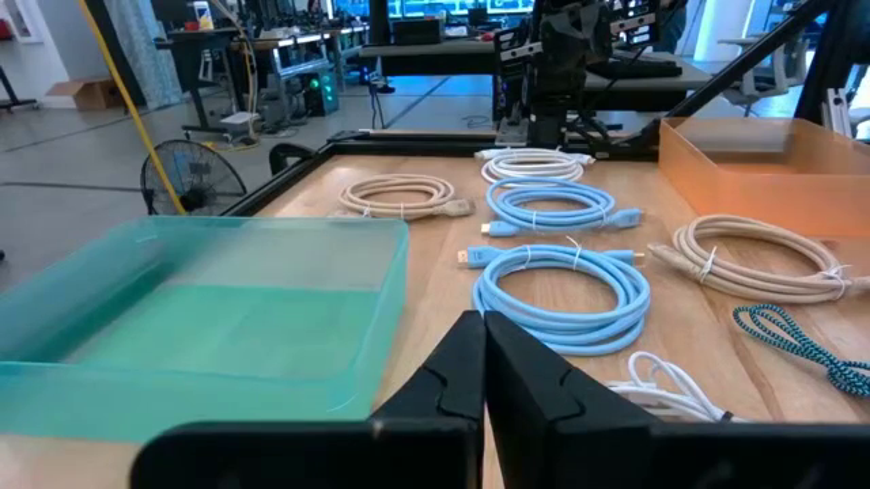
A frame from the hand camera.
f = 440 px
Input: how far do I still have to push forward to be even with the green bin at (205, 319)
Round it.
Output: 23 centimetres
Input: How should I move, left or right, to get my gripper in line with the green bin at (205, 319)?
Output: left
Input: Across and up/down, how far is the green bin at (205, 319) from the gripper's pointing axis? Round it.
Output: left: 21 centimetres, down: 13 centimetres
